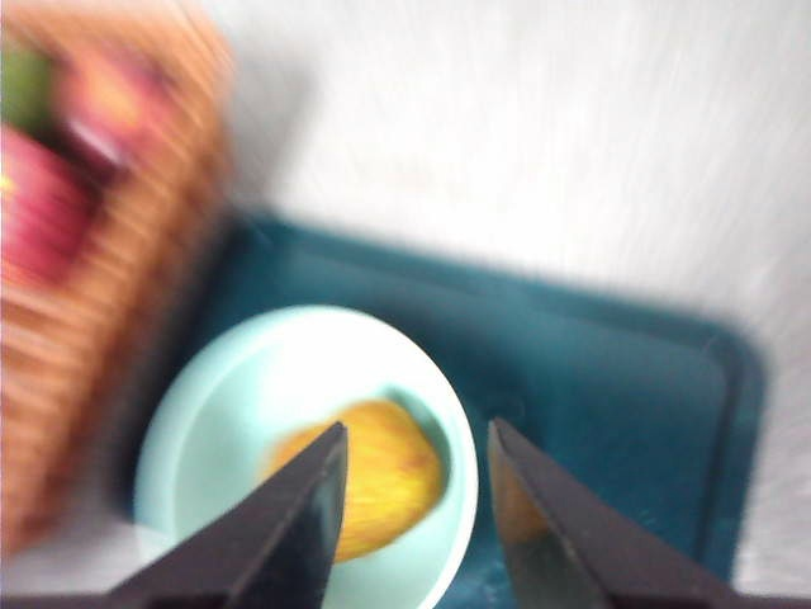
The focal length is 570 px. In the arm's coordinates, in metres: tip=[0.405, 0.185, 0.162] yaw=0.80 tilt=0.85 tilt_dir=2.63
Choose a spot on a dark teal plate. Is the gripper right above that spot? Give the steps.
Dark teal plate: pixel (640, 396)
Going straight down, the gripper lands at: (486, 490)
Gap right in the image ≈ 0.059 m
Gap up in the image ≈ 0.040 m
Image right, in the arm's axes = (cos(yaw), sin(yaw)) = (cos(0.80), sin(0.80)) = (0.697, 0.717)
Image up, in the arm's axes = (-sin(yaw), cos(yaw)) = (-0.717, 0.697)
Move = gap right × image right + gap up × image up = 0.059 × (0.697, 0.717) + 0.040 × (-0.717, 0.697) = (0.012, 0.070) m
New position = tip + move = (0.405, 0.185) + (0.012, 0.070) = (0.417, 0.255) m
Length of the move = √(0.012² + 0.070²) = 0.071 m
Lined up (within 0.02 m)? 0.071 ≥ 0.02, so no
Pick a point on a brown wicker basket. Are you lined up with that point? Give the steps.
Brown wicker basket: pixel (71, 333)
Going straight down, the gripper lands at: (486, 490)
Gap right in the image ≈ -0.163 m
Gap up in the image ≈ 0.063 m
Image right, in the arm's axes = (cos(yaw), sin(yaw)) = (cos(0.80), sin(0.80)) = (0.697, 0.717)
Image up, in the arm's axes = (-sin(yaw), cos(yaw)) = (-0.717, 0.697)
Move = gap right × image right + gap up × image up = -0.163 × (0.697, 0.717) + 0.063 × (-0.717, 0.697) = (-0.159, -0.073) m
New position = tip + move = (0.405, 0.185) + (-0.159, -0.073) = (0.246, 0.112) m
Length of the move = √((-0.159)² + (-0.073)²) = 0.175 m
Lined up (within 0.02 m)? 0.175 ≥ 0.02, so no
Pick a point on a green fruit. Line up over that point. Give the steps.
Green fruit: pixel (27, 69)
Going straight down, the gripper lands at: (486, 490)
Gap right in the image ≈ -0.222 m
Gap up in the image ≈ 0.210 m
Image right, in the arm's axes = (cos(yaw), sin(yaw)) = (cos(0.80), sin(0.80)) = (0.697, 0.717)
Image up, in the arm's axes = (-sin(yaw), cos(yaw)) = (-0.717, 0.697)
Move = gap right × image right + gap up × image up = -0.222 × (0.697, 0.717) + 0.210 × (-0.717, 0.697) = (-0.305, -0.013) m
New position = tip + move = (0.405, 0.185) + (-0.305, -0.013) = (0.100, 0.172) m
Length of the move = √((-0.305)² + (-0.013)²) = 0.305 m
Lined up already (within 0.02 m)? 0.305 ≥ 0.02, so no
